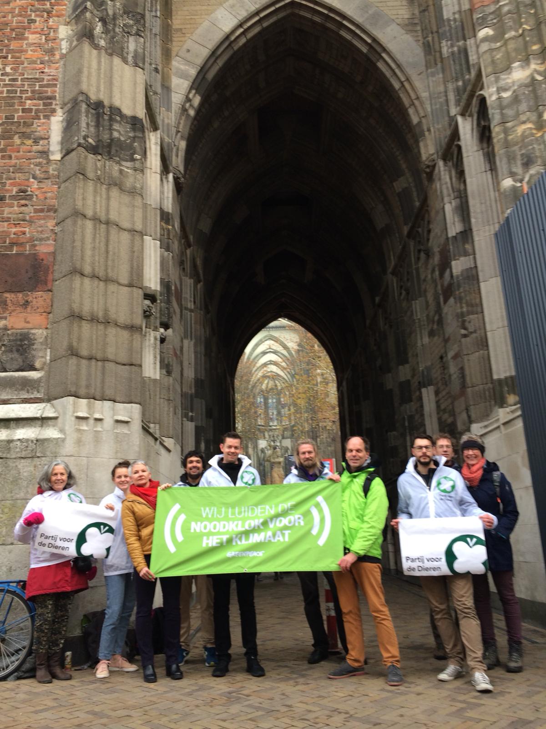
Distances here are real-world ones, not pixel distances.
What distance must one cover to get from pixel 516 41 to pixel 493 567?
22.5ft

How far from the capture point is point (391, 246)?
55.3ft

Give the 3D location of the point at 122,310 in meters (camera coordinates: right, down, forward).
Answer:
(-1.76, -0.63, 7.64)

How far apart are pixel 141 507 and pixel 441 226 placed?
8725mm

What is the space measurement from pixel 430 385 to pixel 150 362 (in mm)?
7299

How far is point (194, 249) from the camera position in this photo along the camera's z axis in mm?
16141

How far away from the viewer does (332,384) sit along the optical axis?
4825cm

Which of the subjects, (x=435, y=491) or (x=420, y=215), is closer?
(x=435, y=491)

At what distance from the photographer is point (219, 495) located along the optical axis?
5.44 meters

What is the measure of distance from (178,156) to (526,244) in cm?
771

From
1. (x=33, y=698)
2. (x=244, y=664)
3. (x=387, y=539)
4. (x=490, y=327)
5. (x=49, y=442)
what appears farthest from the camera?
(x=387, y=539)

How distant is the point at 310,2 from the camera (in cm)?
1331

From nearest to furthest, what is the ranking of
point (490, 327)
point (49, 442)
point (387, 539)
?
point (49, 442) < point (490, 327) < point (387, 539)

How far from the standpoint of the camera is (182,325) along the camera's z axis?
13820 mm

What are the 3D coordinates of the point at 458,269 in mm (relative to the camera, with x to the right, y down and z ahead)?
(3177, -1618, 11172)

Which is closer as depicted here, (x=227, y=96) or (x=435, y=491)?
(x=435, y=491)

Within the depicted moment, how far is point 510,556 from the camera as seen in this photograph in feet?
17.2

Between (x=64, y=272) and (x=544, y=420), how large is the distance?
5401 mm

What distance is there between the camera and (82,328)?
23.9 ft

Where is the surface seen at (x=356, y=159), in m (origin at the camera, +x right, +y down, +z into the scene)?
(2.18, -5.37, 17.11)

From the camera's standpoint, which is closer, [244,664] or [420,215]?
[244,664]

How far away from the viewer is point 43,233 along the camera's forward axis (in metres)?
7.69

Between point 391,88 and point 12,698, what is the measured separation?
12471mm
